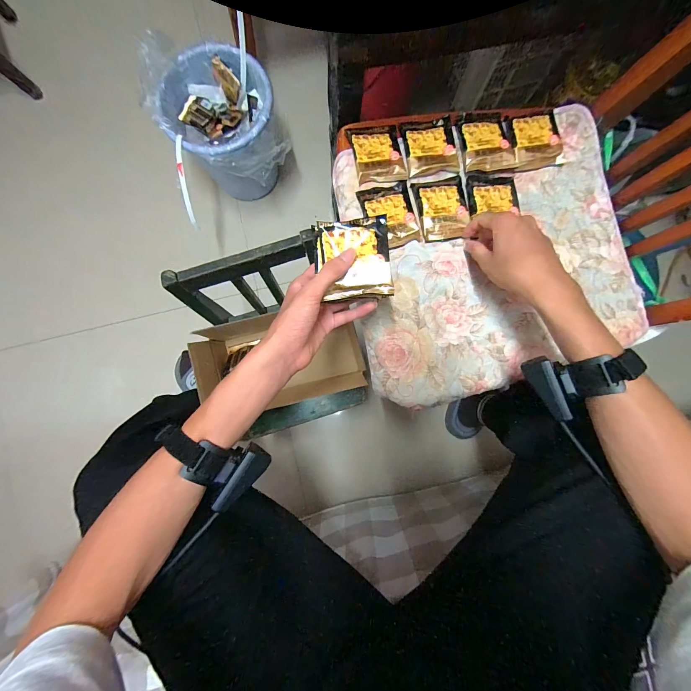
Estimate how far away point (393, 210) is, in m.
0.42
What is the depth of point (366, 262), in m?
0.31
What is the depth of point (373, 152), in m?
0.43
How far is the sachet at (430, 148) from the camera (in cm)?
43.9
